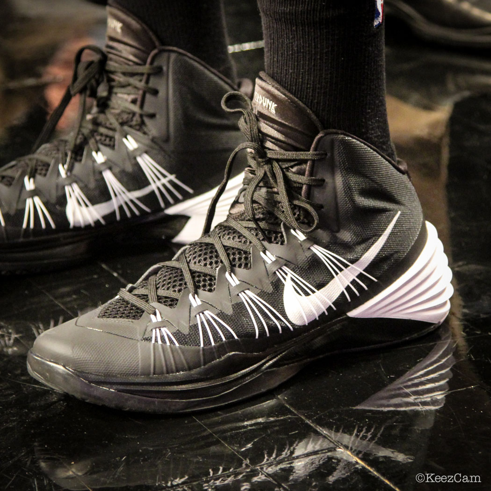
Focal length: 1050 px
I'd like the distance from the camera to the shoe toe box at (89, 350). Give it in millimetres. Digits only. 741
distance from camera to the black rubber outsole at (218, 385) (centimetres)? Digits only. 74.2
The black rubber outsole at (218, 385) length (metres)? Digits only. 0.289
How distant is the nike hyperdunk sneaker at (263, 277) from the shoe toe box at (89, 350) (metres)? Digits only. 0.134
